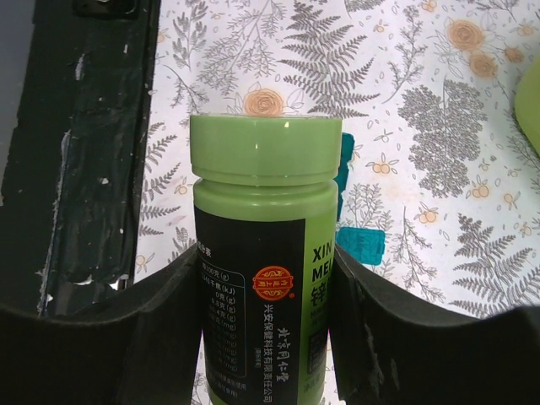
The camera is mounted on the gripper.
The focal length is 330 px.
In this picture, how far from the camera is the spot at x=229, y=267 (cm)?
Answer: 10.0 cm
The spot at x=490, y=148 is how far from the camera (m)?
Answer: 0.325 m
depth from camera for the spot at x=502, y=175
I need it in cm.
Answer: 31.7 cm
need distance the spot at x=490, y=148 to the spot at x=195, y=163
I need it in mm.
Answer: 332 mm
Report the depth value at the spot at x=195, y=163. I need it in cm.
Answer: 10.1 cm
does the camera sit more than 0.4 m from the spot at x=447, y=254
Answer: no
